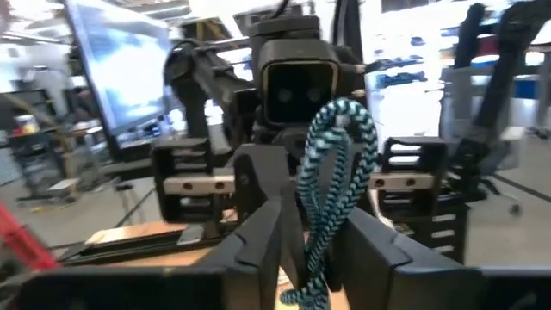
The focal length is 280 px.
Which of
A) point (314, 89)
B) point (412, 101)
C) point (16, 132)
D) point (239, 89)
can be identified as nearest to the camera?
point (314, 89)

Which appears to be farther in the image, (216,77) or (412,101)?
(412,101)

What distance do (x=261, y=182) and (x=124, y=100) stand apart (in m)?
0.94

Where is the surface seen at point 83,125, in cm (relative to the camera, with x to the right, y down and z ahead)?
(-287.2, -48.5, 407.0)

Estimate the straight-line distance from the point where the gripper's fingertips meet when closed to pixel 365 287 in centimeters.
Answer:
4.2

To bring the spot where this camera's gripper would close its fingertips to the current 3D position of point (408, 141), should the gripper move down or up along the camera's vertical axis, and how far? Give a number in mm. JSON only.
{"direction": "up", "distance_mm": 30}

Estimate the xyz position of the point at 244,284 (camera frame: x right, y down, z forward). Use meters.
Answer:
(-0.006, 0.021, 0.046)

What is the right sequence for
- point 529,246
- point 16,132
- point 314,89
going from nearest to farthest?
1. point 314,89
2. point 529,246
3. point 16,132

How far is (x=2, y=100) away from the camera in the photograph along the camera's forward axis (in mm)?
3498

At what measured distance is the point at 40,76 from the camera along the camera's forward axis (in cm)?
384.5

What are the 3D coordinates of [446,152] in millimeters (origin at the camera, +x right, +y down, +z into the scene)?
(111, -4, 182)

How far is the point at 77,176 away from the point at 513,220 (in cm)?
497.5

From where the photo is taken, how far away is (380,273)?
64mm

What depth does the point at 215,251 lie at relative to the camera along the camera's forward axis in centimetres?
6.5

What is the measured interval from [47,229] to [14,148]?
1.44 m

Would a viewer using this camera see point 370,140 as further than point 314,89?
No

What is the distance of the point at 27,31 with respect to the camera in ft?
12.20

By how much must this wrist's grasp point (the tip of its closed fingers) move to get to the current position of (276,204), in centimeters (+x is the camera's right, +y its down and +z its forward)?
(-1.0, -0.3, -1.2)

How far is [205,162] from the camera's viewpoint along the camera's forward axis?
0.602ft

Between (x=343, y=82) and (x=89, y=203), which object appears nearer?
(x=343, y=82)

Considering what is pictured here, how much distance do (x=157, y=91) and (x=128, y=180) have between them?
359mm

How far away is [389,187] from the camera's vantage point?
0.18m

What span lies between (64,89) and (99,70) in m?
4.13

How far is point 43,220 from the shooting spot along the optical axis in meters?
3.40

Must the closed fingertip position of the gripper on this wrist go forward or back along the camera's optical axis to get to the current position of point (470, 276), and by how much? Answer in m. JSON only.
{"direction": "back", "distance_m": 0.071}

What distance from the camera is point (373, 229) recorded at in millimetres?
77

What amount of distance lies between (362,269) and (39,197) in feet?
16.18
